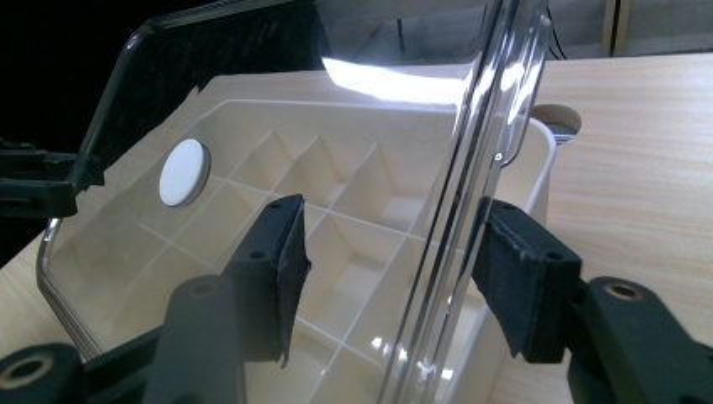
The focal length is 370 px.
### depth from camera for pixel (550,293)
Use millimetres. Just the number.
72

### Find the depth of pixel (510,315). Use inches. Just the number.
3.3

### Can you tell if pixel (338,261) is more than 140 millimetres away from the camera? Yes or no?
Yes

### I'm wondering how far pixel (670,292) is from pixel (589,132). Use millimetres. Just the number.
120

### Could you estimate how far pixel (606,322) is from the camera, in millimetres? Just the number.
60

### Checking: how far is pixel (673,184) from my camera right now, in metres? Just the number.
0.205

